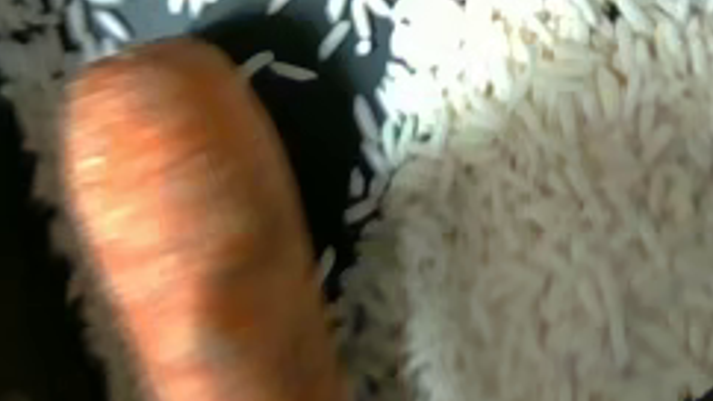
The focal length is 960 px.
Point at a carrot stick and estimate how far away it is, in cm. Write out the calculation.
Pixel: (181, 187)
Edge pixels: (148, 388), (324, 321)
Apparent span = sqrt((324 - 148)^2 + (388 - 321)^2) = 188 px
Physical span: about 2.4 cm
Depth = focal length * physical span / apparent span = 960 * 2.4 / 188 = 12.3 cm
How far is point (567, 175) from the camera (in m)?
0.131
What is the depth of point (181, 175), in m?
0.113
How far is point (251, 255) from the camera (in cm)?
11.7
